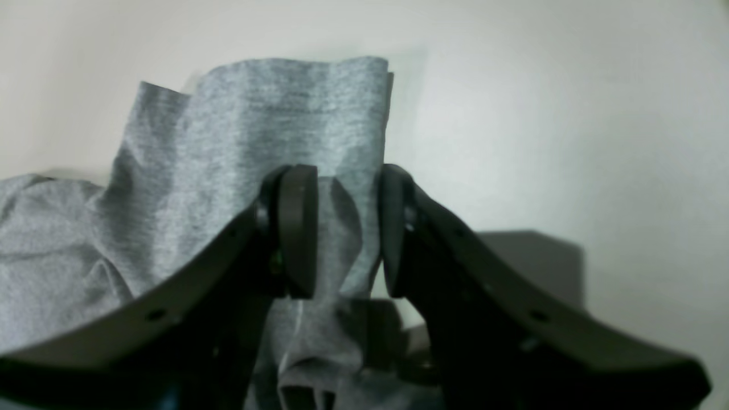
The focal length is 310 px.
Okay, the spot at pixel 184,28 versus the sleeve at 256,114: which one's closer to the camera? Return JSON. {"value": "sleeve at 256,114"}
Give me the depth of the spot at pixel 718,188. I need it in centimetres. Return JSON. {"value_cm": 10.0}
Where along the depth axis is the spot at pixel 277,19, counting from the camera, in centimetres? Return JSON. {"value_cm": 16.1}
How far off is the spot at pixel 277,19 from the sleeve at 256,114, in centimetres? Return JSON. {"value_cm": 6.4}
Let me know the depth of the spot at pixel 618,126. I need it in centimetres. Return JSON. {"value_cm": 11.0}
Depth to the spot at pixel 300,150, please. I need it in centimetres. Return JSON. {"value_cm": 13.0}
